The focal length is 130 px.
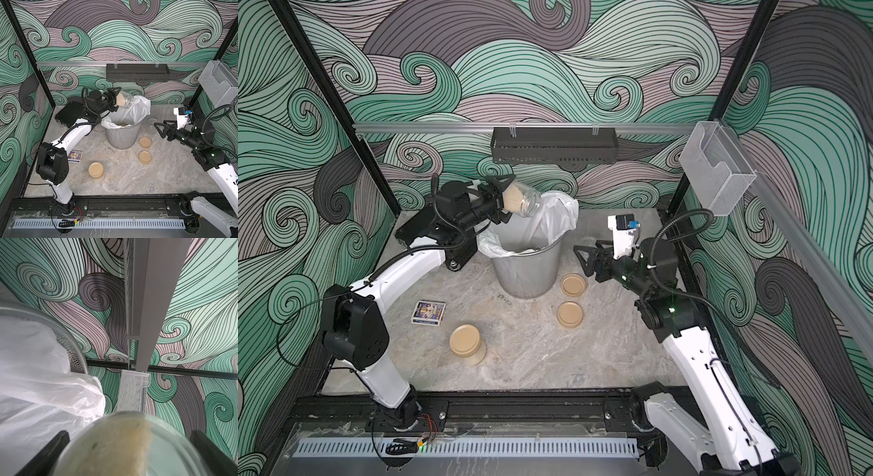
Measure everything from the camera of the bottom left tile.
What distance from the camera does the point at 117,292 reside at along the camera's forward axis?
1.220ft

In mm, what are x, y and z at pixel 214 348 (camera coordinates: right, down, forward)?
(405, -32, 535)

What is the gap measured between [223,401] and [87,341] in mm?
792

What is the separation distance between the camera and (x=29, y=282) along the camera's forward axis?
1.260 ft

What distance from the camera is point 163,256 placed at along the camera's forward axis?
0.122m

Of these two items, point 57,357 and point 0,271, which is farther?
point 0,271

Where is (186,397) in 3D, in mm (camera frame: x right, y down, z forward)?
(381, 213, 718)

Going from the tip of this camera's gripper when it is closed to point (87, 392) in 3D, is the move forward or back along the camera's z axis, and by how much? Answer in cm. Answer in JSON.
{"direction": "forward", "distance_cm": 9.7}

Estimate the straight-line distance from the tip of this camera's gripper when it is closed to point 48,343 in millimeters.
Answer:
106

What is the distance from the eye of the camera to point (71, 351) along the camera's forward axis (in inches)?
6.45

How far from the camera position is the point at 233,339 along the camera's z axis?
0.463 m

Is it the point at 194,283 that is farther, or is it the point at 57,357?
the point at 194,283

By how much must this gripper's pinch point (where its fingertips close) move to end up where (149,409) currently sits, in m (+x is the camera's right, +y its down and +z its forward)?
(0.160, 0.214, 0.614)

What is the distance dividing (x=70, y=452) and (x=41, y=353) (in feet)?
0.334

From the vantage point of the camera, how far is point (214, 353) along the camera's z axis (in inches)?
22.36

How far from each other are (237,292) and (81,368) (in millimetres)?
399

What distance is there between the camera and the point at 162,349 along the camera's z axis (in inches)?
23.63

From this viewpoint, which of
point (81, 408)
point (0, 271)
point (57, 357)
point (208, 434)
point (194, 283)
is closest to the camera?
point (57, 357)

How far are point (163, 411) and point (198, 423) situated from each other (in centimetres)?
18.6

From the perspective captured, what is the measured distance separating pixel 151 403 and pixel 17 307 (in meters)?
0.731

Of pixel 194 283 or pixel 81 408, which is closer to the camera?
pixel 81 408

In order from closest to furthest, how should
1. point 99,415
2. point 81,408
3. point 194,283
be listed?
1. point 81,408
2. point 99,415
3. point 194,283

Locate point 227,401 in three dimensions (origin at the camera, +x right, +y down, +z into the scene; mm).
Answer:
(601, 235, 693)

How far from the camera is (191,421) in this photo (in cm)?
67.3

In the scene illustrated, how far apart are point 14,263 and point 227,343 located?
2.306ft

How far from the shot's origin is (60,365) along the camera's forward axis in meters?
0.164

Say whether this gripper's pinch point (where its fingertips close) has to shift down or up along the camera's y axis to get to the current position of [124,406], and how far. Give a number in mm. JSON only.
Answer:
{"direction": "down", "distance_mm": 176}
